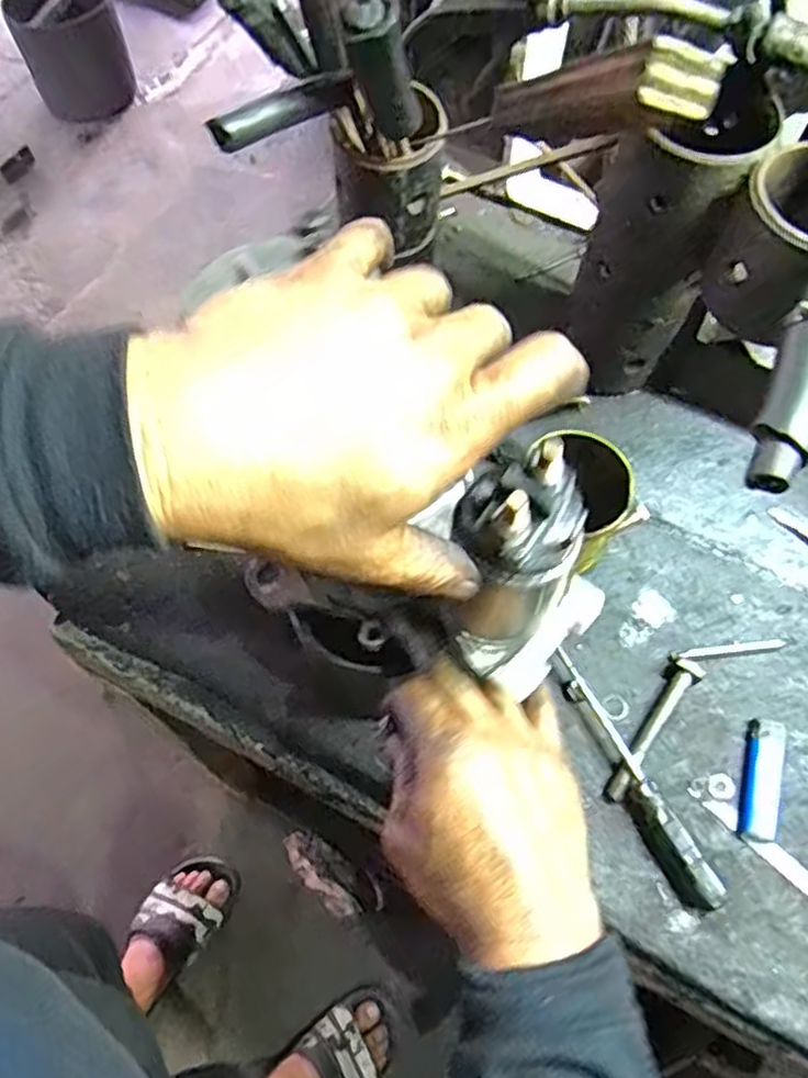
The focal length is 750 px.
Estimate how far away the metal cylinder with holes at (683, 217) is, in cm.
53.4
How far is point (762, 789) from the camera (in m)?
0.511
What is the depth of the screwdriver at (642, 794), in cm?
51.2
